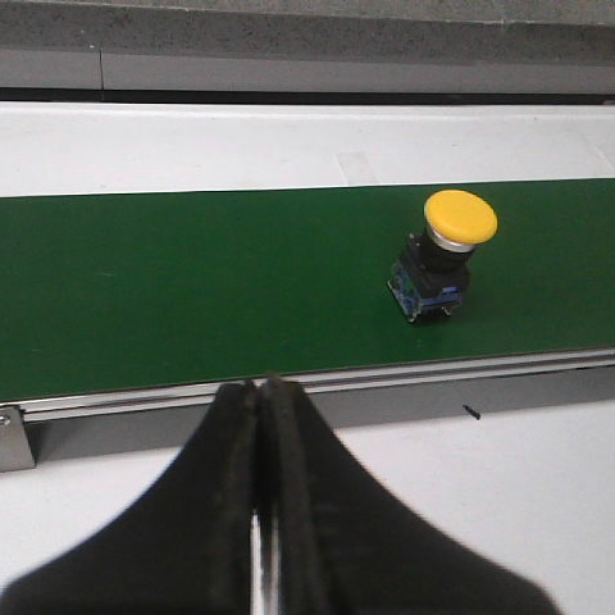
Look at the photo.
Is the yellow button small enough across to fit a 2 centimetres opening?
No
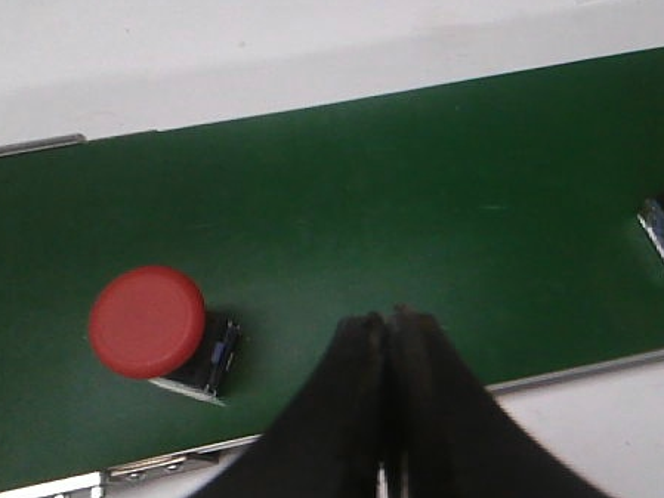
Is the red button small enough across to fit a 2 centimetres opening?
No
